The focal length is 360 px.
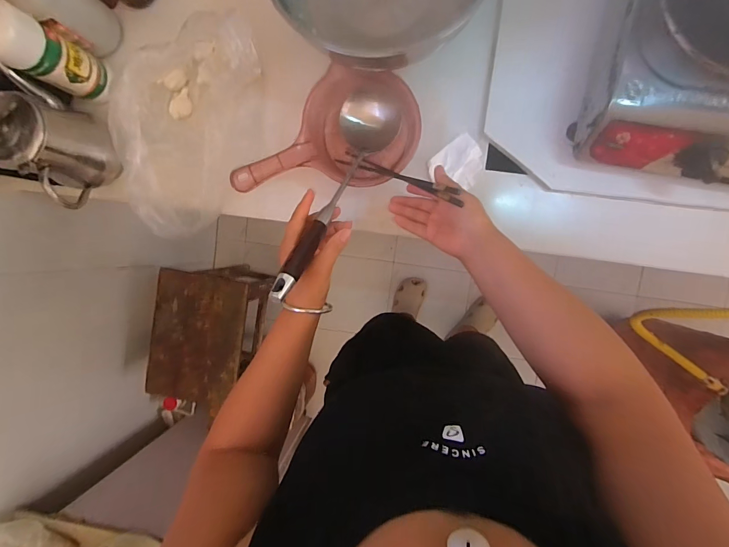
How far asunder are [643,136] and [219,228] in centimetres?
131.9

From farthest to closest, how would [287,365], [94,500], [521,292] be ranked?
[94,500] > [287,365] > [521,292]

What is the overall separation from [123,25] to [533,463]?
987mm

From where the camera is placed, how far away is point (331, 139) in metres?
0.575

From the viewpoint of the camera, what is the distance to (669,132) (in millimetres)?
449

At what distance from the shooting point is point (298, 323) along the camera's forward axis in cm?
45.1

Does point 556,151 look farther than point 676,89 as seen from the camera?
Yes

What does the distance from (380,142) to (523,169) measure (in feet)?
0.742

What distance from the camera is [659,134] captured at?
0.455 m

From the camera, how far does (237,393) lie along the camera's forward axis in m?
0.427

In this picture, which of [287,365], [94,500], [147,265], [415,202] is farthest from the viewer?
[147,265]

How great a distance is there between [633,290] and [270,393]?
4.881 ft

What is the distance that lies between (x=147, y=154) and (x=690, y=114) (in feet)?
2.267

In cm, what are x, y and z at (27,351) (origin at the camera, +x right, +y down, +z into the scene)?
(-78.7, 18.1, 84.2)

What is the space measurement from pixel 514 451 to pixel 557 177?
443 millimetres

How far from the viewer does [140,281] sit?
41.74 inches

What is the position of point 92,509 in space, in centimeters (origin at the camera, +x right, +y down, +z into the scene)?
(-61.4, 53.1, 81.1)

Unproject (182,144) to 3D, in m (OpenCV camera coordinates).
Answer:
(-0.315, -0.224, 0.624)

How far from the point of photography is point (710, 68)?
42.4 cm

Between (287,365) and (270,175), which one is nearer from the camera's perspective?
(287,365)

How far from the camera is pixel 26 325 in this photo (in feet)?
2.718

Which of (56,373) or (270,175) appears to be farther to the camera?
(56,373)

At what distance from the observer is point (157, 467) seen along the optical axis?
0.980 m
